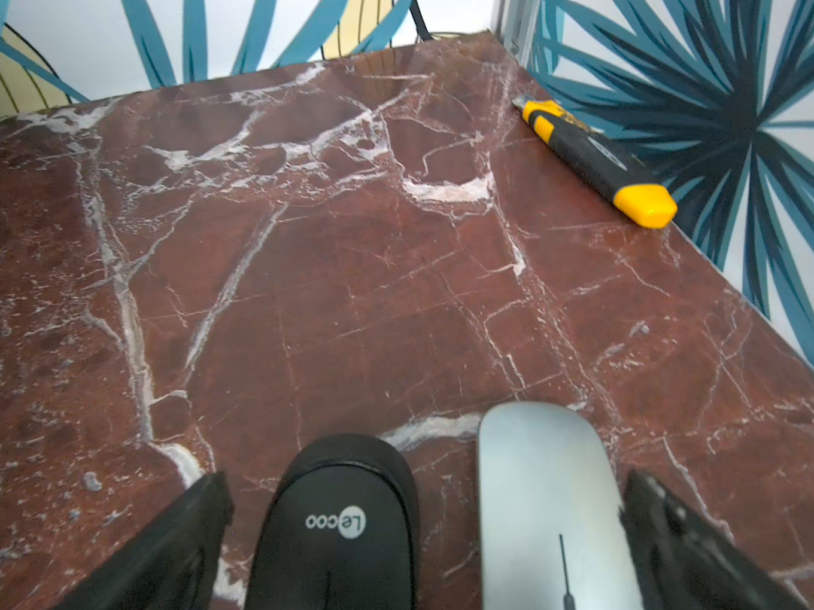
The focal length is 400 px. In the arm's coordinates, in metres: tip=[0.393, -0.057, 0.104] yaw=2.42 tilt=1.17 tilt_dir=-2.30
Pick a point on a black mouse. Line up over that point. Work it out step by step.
Black mouse: pixel (337, 530)
Where the gripper would land: (420, 542)
Offset right in the image: about -0.029 m
Offset up in the image: about 0.001 m
Image right, in the arm's axes = (cos(yaw), sin(yaw)) = (cos(2.42), sin(2.42)) = (-0.751, 0.661)
Image up, in the arm's axes = (-sin(yaw), cos(yaw)) = (-0.661, -0.751)
Move = offset right * image right + offset up * image up = -0.029 * (-0.751, 0.661) + 0.001 * (-0.661, -0.751) = (0.021, -0.020) m
New position = tip + move = (0.393, -0.057) + (0.021, -0.020) = (0.414, -0.077) m
Length of the move = sqrt(0.021^2 + (-0.020)^2) = 0.029 m
Lined up already (within 0.02 m)? 0.029 >= 0.02, so no
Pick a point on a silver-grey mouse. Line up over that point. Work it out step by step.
Silver-grey mouse: pixel (548, 518)
Where the gripper would land: (420, 542)
Offset right in the image: about 0.049 m
Offset up in the image: about 0.007 m
Image right, in the arm's axes = (cos(yaw), sin(yaw)) = (cos(2.42), sin(2.42)) = (-0.751, 0.661)
Image up, in the arm's axes = (-sin(yaw), cos(yaw)) = (-0.661, -0.751)
Move = offset right * image right + offset up * image up = 0.049 * (-0.751, 0.661) + 0.007 * (-0.661, -0.751) = (-0.041, 0.027) m
New position = tip + move = (0.393, -0.057) + (-0.041, 0.027) = (0.352, -0.030) m
Length of the move = sqrt((-0.041)^2 + 0.027^2) = 0.049 m
Lined up already (within 0.02 m)? 0.049 >= 0.02, so no
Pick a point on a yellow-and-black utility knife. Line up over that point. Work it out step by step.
Yellow-and-black utility knife: pixel (598, 158)
Where the gripper would land: (420, 542)
Offset right in the image: about 0.120 m
Offset up in the image: about 0.209 m
Image right, in the arm's axes = (cos(yaw), sin(yaw)) = (cos(2.42), sin(2.42)) = (-0.751, 0.661)
Image up, in the arm's axes = (-sin(yaw), cos(yaw)) = (-0.661, -0.751)
Move = offset right * image right + offset up * image up = 0.120 * (-0.751, 0.661) + 0.209 * (-0.661, -0.751) = (-0.228, -0.078) m
New position = tip + move = (0.393, -0.057) + (-0.228, -0.078) = (0.165, -0.135) m
Length of the move = sqrt((-0.228)^2 + (-0.078)^2) = 0.241 m
Lined up already (within 0.02 m)? 0.241 >= 0.02, so no
